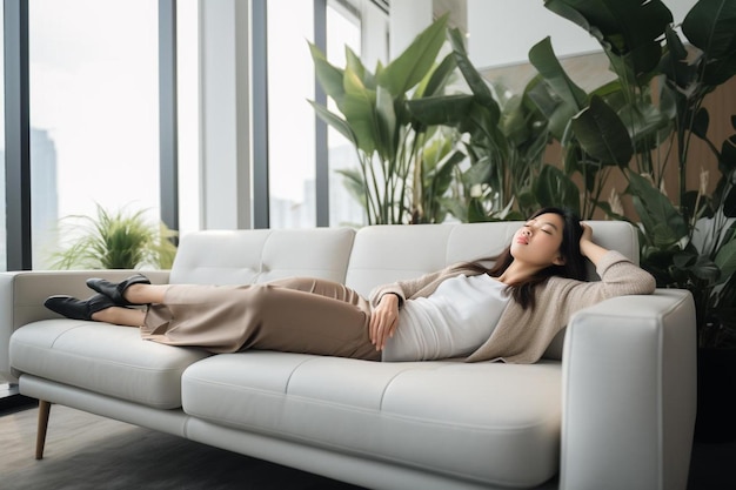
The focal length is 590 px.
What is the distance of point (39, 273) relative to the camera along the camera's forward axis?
214 cm

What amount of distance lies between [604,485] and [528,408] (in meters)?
0.18

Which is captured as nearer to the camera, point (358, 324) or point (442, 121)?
point (358, 324)

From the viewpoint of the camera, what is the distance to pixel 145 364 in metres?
1.63

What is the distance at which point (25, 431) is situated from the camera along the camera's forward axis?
7.55ft

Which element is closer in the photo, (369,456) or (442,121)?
(369,456)

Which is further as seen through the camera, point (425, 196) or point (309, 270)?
point (425, 196)

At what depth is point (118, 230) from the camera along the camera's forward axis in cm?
294

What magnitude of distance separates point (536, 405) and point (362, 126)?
83.6 inches

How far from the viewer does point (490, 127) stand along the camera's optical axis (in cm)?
279

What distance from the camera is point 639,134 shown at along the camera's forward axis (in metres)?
2.29

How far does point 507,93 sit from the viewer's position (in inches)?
150

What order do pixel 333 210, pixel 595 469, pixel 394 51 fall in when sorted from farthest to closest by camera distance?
pixel 333 210
pixel 394 51
pixel 595 469

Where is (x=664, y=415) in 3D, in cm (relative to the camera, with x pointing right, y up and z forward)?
(53, -30, 105)

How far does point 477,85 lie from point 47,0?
7.66ft

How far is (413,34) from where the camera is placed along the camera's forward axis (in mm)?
4793

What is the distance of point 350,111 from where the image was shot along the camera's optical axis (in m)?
2.99

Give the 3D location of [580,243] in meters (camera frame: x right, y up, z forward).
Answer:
(0.61, 0.00, 1.71)

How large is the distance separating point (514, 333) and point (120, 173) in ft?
9.32

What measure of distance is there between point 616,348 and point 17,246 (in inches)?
105

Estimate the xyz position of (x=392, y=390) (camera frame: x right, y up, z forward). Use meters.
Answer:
(0.05, -0.31, 1.26)

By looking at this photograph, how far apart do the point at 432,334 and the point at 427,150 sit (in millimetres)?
2546

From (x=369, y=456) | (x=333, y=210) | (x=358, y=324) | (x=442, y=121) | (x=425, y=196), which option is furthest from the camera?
(x=333, y=210)
